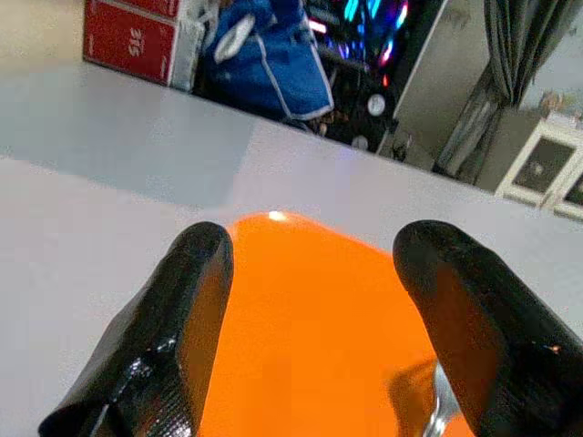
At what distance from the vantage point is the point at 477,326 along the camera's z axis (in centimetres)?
6.7

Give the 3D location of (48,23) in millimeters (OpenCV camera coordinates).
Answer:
(-362, -290, 558)

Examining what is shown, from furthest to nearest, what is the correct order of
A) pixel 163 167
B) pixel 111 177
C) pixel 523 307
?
pixel 163 167
pixel 111 177
pixel 523 307

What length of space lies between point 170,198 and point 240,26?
533 mm

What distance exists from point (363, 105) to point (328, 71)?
4.96 inches

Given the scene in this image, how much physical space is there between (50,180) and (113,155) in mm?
79

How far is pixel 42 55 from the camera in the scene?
1.845ft

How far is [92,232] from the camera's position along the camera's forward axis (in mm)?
230

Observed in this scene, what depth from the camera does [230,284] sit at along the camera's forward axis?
10.2 centimetres

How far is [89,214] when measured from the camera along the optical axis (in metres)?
0.246

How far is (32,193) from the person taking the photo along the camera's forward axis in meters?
0.248

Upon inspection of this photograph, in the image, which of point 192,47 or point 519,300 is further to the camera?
point 192,47

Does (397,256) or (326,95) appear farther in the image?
(326,95)

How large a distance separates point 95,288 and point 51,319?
27 mm

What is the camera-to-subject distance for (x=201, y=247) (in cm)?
8.4

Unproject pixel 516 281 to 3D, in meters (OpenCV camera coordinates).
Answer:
(0.043, 0.012, 0.069)

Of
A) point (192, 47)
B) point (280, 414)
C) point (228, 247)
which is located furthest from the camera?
point (192, 47)

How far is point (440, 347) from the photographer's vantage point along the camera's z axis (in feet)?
0.271

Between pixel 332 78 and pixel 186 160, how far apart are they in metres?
0.677

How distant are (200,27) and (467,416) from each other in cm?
74.6

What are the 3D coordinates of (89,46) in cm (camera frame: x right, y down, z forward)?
(-35.6, -30.1, 66.0)

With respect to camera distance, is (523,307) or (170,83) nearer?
(523,307)

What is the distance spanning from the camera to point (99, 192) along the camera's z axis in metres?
0.275
